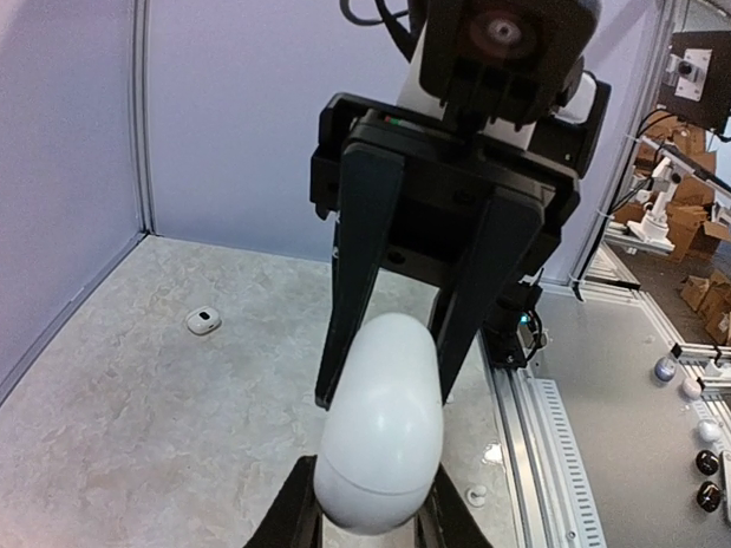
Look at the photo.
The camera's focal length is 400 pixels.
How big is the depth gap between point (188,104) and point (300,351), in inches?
~4.5 inches
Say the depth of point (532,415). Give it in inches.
~21.6 inches
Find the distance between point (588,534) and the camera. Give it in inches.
~15.0 inches
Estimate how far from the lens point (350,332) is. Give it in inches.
~4.6 inches
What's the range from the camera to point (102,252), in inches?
~27.5 inches
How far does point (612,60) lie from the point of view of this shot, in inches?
~24.3 inches
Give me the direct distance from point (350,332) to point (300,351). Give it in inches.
~19.8 inches
